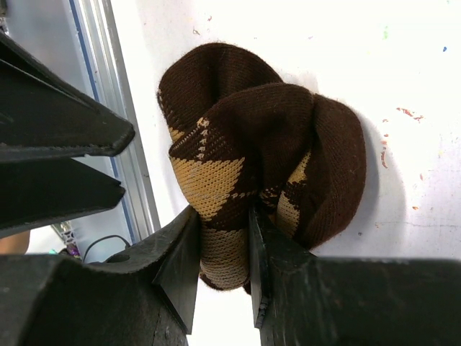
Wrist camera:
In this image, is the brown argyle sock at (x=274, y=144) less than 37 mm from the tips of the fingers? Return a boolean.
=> false
